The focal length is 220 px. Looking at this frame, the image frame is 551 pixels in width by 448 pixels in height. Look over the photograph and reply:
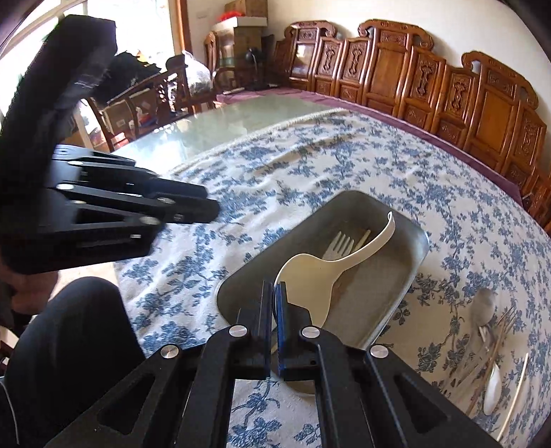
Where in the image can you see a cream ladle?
(310, 276)

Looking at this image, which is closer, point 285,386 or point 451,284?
point 285,386

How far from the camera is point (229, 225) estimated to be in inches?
11.50

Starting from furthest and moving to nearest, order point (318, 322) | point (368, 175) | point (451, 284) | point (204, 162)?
1. point (204, 162)
2. point (368, 175)
3. point (451, 284)
4. point (318, 322)

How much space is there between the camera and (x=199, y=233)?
0.28 meters

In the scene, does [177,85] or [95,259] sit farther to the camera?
[177,85]

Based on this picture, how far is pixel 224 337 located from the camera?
71 millimetres

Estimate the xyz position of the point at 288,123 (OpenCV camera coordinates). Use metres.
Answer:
(0.038, -0.281, 0.565)

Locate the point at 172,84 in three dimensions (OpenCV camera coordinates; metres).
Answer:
(-0.867, -1.200, 1.436)

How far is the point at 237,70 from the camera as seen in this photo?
144.3 cm

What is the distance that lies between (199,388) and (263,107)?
2.670 feet

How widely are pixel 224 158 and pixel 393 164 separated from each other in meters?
0.36

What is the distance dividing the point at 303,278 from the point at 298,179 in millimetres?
248

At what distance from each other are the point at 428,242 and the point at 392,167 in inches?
10.51

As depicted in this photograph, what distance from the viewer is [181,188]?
144 mm

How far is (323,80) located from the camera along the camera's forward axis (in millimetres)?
1341

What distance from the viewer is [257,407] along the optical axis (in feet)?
0.45

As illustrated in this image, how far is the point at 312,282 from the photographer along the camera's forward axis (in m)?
0.15
